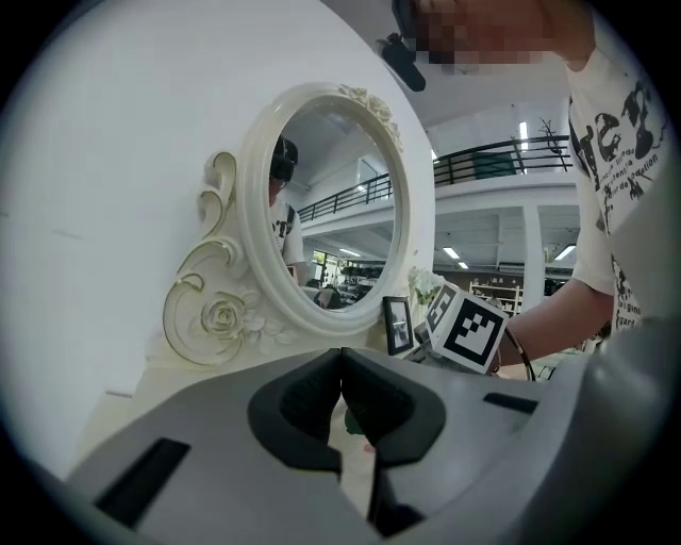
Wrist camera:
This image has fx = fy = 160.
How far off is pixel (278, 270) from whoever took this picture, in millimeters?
Approximately 244 mm.
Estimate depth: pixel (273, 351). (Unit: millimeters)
Roughly 259 mm from the viewpoint.
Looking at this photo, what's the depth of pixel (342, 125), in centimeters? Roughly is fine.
Around 37 cm.
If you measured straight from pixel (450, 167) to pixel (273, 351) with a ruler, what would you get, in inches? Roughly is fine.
About 145 in, straight-line.
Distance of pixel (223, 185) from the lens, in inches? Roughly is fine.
I'd say 7 in.
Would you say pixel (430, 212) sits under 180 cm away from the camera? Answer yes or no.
Yes
